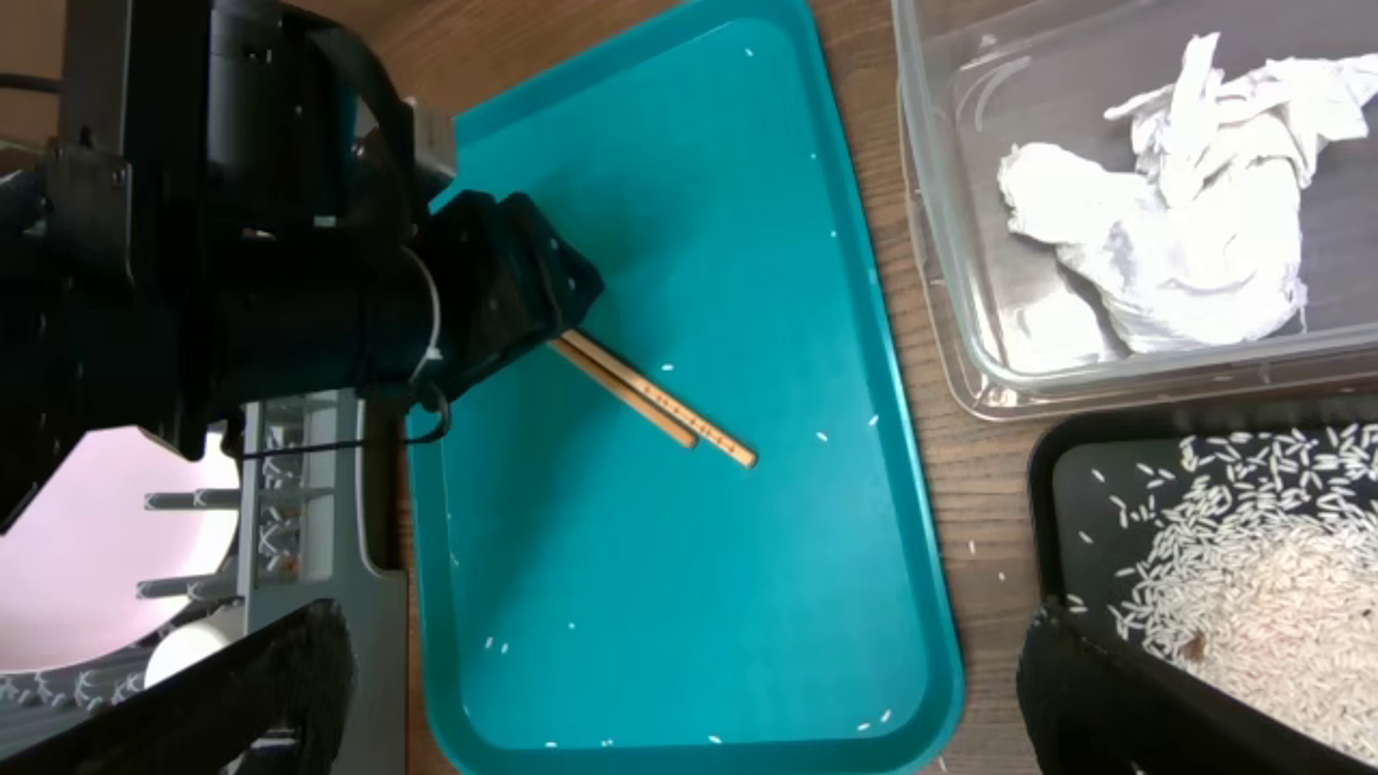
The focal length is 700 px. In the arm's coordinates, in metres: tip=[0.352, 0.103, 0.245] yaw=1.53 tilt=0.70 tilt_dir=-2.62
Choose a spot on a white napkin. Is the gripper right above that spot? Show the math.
White napkin: at (1178, 233)
Where the gripper would land: (908, 536)
Error right in the image ~ 0.106 m
Error up in the image ~ 0.116 m
Image right, in the arm's axes = (cos(yaw), sin(yaw)) = (cos(1.53), sin(1.53)) = (0.041, 0.999)
Image up, in the arm's axes = (-sin(yaw), cos(yaw)) = (-0.999, 0.041)
Move = error right * image right + error up * image up = 0.106 * (0.041, 0.999) + 0.116 * (-0.999, 0.041) = (-0.112, 0.111) m
Goal = tip + move = (0.352, 0.103) + (-0.112, 0.111) = (0.240, 0.214) m
Length of the move = sqrt((-0.112)**2 + 0.111**2) = 0.158 m
Lined up (within 0.02 m)? 0.158 >= 0.02, so no
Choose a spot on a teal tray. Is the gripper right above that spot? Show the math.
Teal tray: at (705, 599)
Where the gripper would land: (908, 536)
Error right in the image ~ -0.102 m
Error up in the image ~ -0.035 m
Image right, in the arm's axes = (cos(yaw), sin(yaw)) = (cos(1.53), sin(1.53)) = (0.041, 0.999)
Image up, in the arm's axes = (-sin(yaw), cos(yaw)) = (-0.999, 0.041)
Move = error right * image right + error up * image up = -0.102 * (0.041, 0.999) + (-0.035) * (-0.999, 0.041) = (0.031, -0.103) m
Goal = tip + move = (0.352, 0.103) + (0.031, -0.103) = (0.383, 0.000) m
Length of the move = sqrt(0.031**2 + (-0.103)**2) = 0.108 m
Lined up (within 0.02 m)? 0.108 >= 0.02, so no
